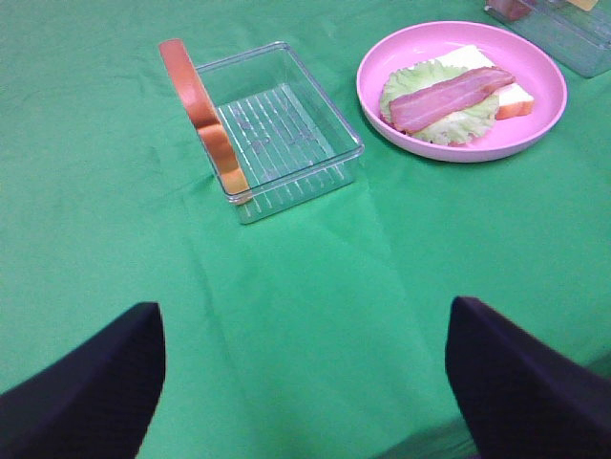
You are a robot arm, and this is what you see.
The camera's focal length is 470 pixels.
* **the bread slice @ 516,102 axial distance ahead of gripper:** 38.4 cm
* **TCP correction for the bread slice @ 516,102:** right: 22.2 cm; up: 0.2 cm
